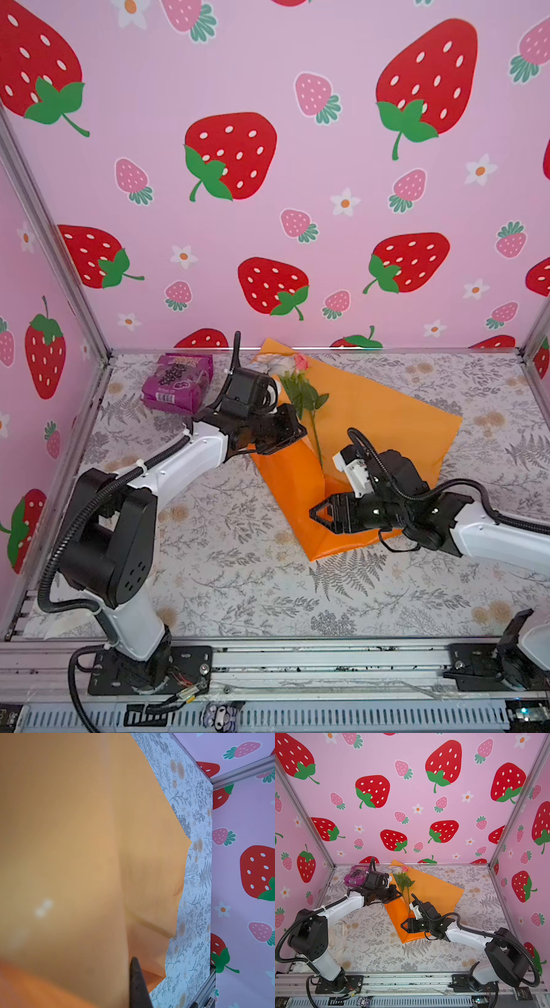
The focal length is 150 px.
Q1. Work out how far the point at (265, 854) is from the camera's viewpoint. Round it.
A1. 0.56 m.

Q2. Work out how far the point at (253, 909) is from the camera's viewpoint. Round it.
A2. 0.57 m.

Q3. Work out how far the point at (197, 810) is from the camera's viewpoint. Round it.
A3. 0.51 m.

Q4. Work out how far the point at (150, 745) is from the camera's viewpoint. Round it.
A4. 0.33 m.

